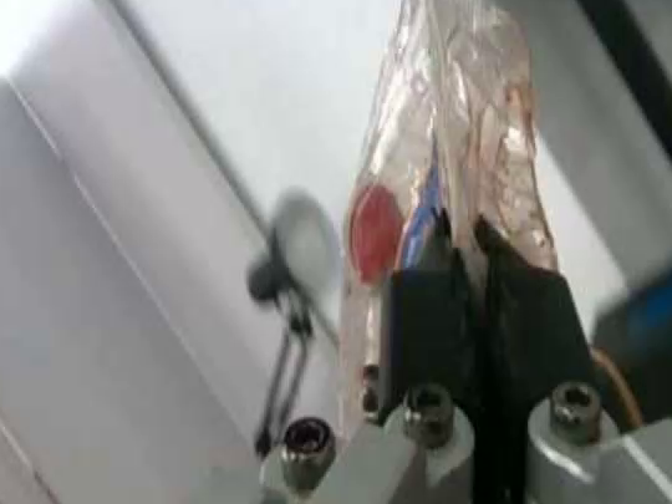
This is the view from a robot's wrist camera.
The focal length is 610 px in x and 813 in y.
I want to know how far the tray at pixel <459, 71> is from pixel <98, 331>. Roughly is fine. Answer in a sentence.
The distance separating the tray at pixel <459, 71> and pixel <98, 331> is roughly 1.2 metres.
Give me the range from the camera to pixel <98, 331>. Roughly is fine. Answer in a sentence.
Along the camera's viewing axis, pixel <98, 331> is 1.3 metres out.
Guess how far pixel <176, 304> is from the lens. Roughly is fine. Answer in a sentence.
The estimated depth of pixel <176, 304> from the camera is 1.4 metres.
